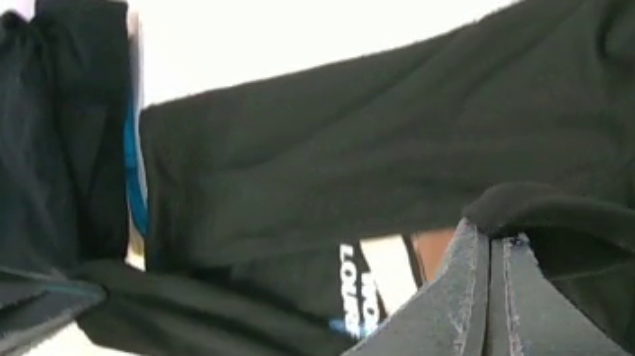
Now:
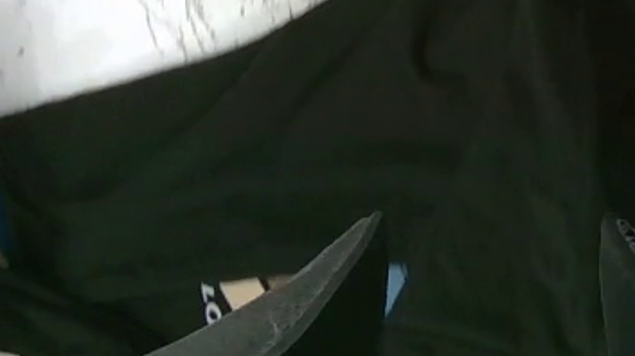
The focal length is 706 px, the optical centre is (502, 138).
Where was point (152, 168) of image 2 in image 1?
[318, 140]
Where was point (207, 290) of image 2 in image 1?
[346, 249]
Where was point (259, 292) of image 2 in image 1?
[401, 251]
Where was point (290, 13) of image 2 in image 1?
[473, 15]
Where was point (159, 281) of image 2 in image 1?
[301, 242]
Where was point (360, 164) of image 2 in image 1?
[528, 131]
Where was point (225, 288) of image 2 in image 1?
[365, 246]
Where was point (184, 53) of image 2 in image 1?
[363, 47]
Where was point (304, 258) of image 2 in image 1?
[457, 214]
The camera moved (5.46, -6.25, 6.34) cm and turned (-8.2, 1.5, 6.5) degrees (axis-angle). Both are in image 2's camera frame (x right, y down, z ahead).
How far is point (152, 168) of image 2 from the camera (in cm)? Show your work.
Match in image 1: (318, 140)
Lens distortion: small
Without the rotation = (318, 140) rotated by (8.2, -1.5, -6.5) degrees = (292, 60)
Disparity in x = 292 − 152 = 140 px
Pixels from centre = 292 − 502 = -210 px
Depth = (focal length × move right − pixels from centre × move ahead) / disparity = (706 × 5.46 − (-210) × 6.34) / 140 = (3854.76 − (-1331.4)) / 140 = 5186.16 / 140 = 37.0 cm
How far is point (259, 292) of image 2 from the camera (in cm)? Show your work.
Match in image 1: (401, 251)
Lens distortion: small
Without the rotation = (401, 251) rotated by (8.2, -1.5, -6.5) degrees = (391, 161)
Disparity in x = 391 − 259 = 132 px
Pixels from centre = 391 − 502 = -111 px
Depth = (focal length × move right − pixels from centre × move ahead) / disparity = (706 × 5.46 − (-111) × 6.34) / 132 = (3854.76 − (-703.74)) / 132 = 4558.5 / 132 = 34.5 cm
